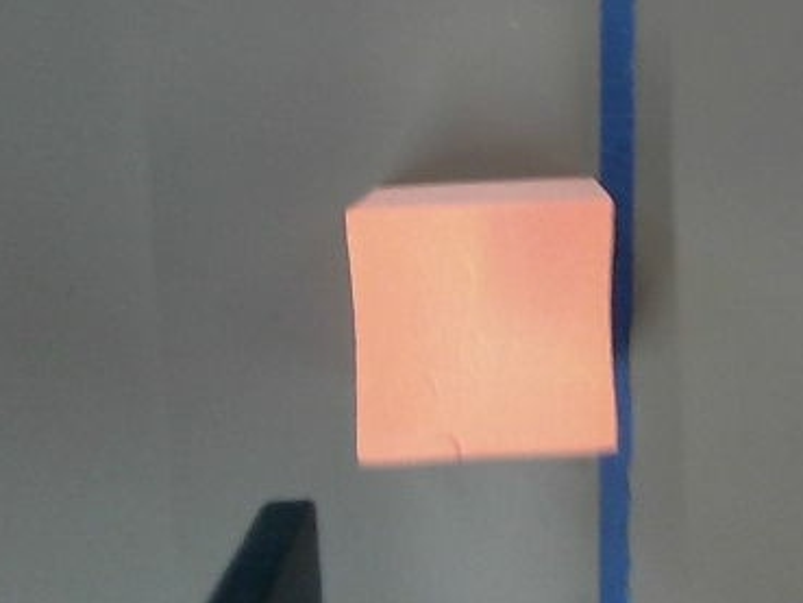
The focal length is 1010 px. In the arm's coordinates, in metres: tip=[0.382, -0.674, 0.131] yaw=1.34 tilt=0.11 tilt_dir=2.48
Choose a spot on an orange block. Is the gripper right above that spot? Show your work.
Orange block: pixel (479, 277)
Spot straight below the gripper: (585, 405)
Error right in the picture ≈ -0.024 m
Error up in the picture ≈ 0.030 m
Picture right, in the arm's axes = (cos(yaw), sin(yaw)) = (cos(1.34), sin(1.34)) = (0.229, 0.973)
Picture up, in the arm's axes = (-sin(yaw), cos(yaw)) = (-0.973, 0.229)
Move = error right × picture right + error up × picture up = -0.024 × (0.229, 0.973) + 0.030 × (-0.973, 0.229) = (-0.035, -0.016) m
New position = tip + move = (0.382, -0.674) + (-0.035, -0.016) = (0.347, -0.690) m
Length of the move = √((-0.035)² + (-0.016)²) = 0.038 m
Lined up (within 0.02 m)? 0.038 ≥ 0.02, so no
